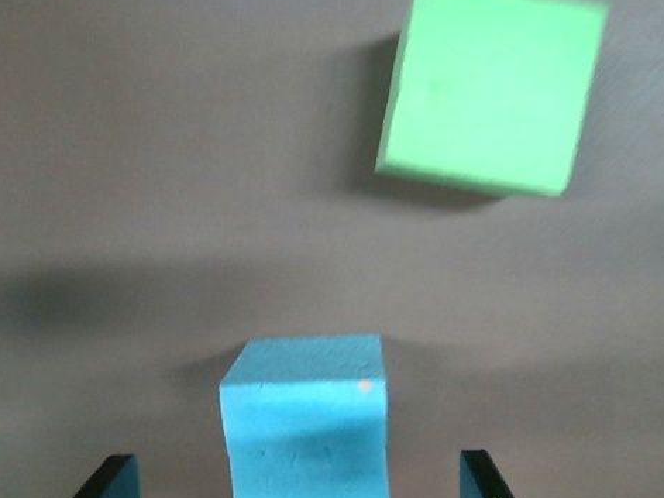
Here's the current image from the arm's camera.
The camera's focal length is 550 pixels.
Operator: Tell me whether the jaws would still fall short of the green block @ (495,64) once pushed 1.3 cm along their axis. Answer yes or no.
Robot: Yes
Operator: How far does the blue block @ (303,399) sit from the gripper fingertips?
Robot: 0.8 in
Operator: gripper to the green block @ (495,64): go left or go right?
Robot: Right
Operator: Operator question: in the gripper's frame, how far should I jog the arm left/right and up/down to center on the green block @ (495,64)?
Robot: Right: 2.4 in; up: 4.7 in
